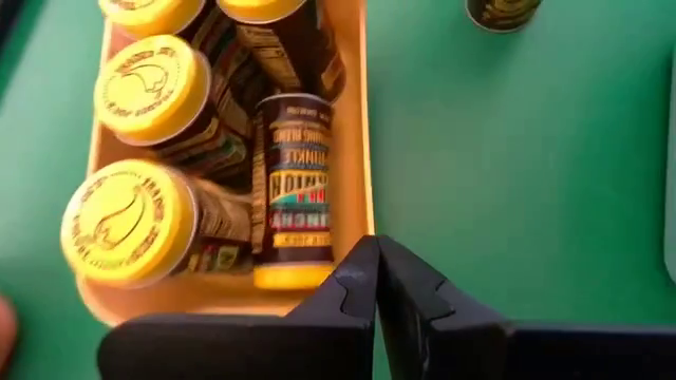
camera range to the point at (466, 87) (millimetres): 232
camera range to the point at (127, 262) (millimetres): 123
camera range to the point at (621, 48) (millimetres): 222
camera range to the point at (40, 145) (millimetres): 274
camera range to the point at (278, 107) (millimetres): 191
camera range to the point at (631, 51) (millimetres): 221
